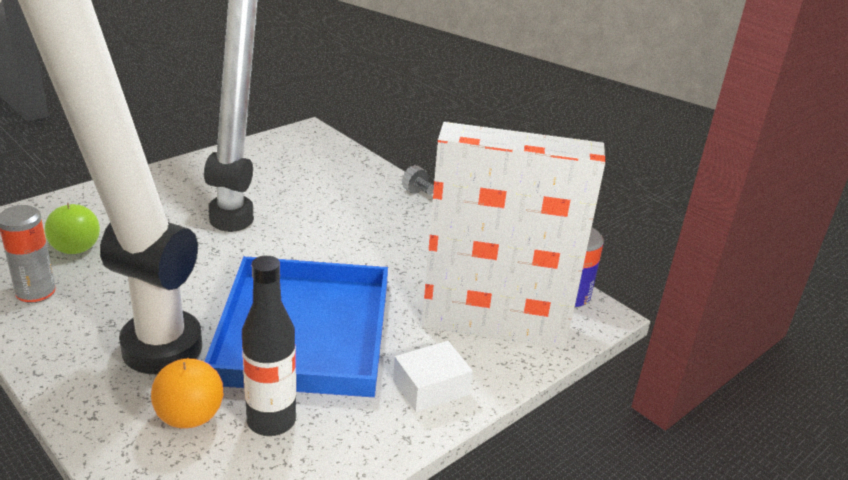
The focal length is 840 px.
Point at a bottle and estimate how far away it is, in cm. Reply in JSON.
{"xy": [269, 354], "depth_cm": 93.6}
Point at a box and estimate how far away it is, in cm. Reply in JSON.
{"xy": [509, 232], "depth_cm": 109.3}
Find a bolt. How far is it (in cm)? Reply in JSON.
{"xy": [417, 181], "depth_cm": 149.6}
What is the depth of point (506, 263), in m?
1.119
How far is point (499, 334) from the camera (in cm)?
118.4
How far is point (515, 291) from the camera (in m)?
1.141
